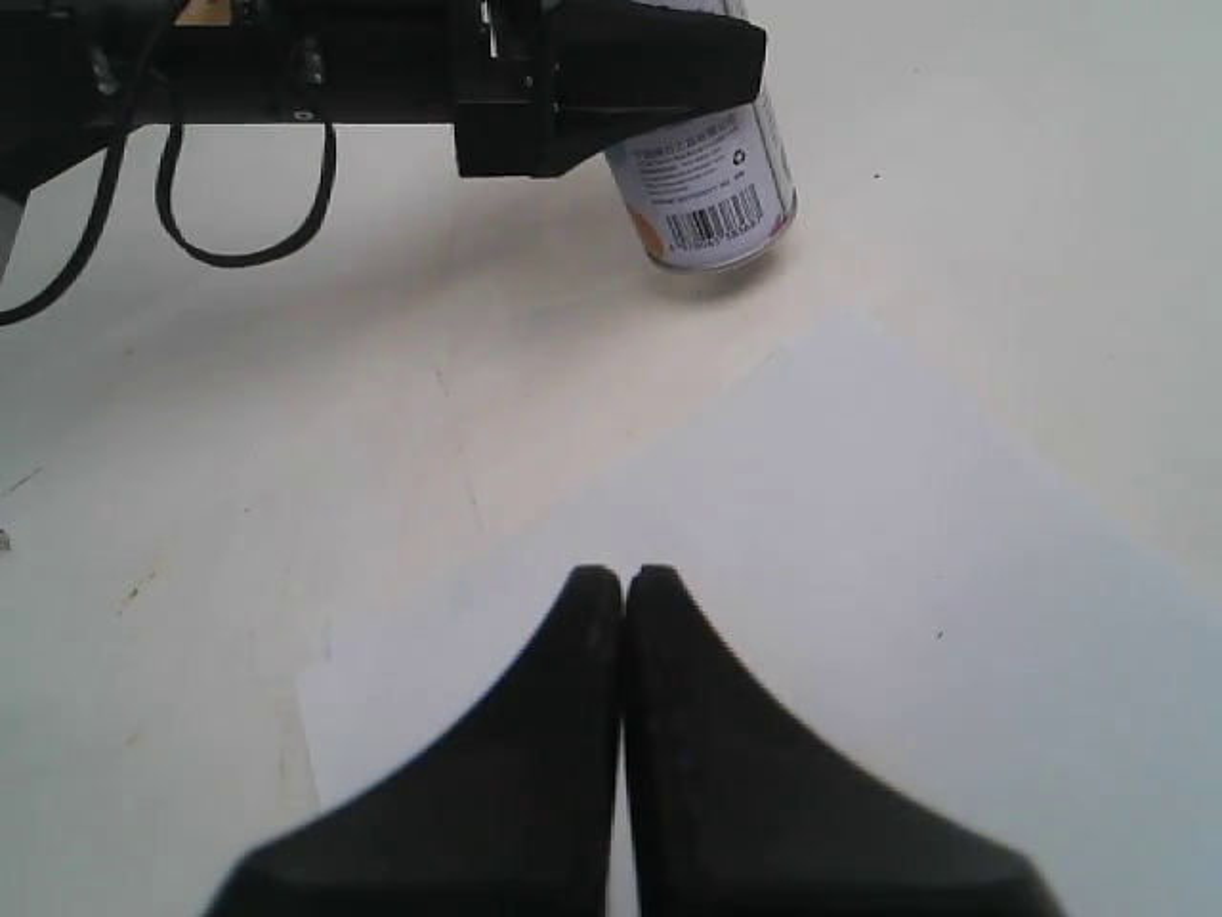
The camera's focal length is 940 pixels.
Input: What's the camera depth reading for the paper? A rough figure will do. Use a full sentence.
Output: The camera sees the paper at a depth of 25 cm.
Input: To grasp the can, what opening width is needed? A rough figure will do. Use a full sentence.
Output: A grasp on the can requires a jaw opening of about 6 cm.
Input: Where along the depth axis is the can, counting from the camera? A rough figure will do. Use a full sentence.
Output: The can lies at roughly 33 cm from the camera.
